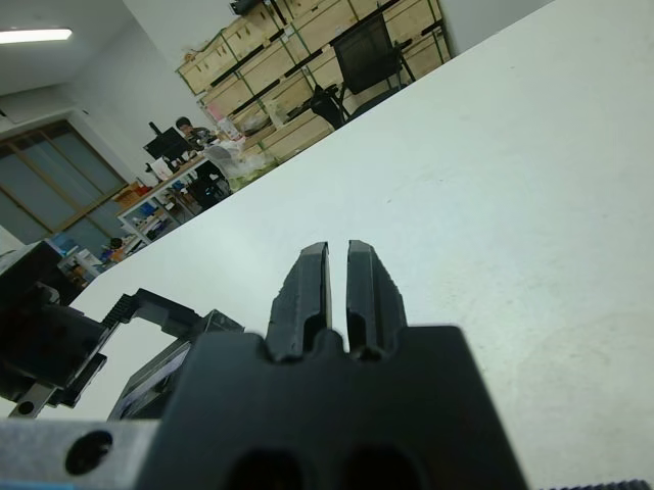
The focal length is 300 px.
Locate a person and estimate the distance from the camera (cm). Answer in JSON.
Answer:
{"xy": [185, 129], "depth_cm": 342.5}

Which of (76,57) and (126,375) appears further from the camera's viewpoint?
(76,57)

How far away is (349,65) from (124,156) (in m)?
4.07

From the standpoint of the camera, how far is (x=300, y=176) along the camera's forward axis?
1.692 feet

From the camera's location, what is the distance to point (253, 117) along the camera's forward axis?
9.700 feet

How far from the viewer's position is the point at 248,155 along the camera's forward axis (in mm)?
2606

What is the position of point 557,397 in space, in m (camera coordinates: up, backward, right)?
(-0.049, -0.109, 0.080)

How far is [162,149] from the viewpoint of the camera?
11.258 ft

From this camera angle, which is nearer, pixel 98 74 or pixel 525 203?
pixel 525 203

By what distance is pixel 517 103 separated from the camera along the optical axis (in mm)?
295

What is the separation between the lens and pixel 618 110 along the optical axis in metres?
0.21

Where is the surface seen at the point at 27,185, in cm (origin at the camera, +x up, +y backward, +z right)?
(106.0, -405.3, -427.5)

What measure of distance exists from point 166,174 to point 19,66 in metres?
2.12

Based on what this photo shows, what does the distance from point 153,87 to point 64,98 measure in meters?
1.70

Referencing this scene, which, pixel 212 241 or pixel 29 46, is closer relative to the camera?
pixel 212 241

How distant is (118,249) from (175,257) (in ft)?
16.43

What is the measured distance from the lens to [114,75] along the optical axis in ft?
12.41

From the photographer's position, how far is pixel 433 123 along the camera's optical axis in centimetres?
37.5
